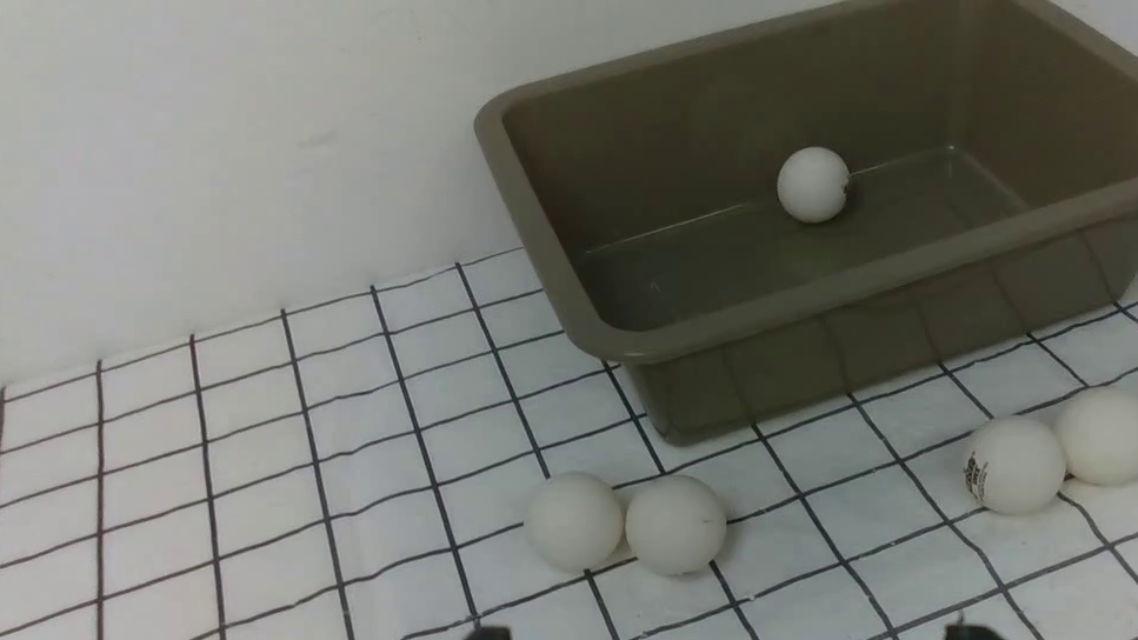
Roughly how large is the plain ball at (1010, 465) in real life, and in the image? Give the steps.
Real size ≈ 4.0 cm
Edge pixels: (964, 465), (1065, 465)
Size in the image = 1065 - 964 = 101 px
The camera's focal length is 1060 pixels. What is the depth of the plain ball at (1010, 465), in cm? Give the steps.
Distance from the camera = focal length · real size / size in the image = 1060 · 4.0 / 101 = 42.0 cm
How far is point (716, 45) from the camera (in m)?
0.55
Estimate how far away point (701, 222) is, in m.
0.60
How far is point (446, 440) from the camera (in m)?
0.50
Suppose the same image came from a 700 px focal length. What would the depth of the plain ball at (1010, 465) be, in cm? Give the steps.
Distance from the camera = focal length · real size / size in the image = 700 · 4.0 / 101 = 27.7 cm
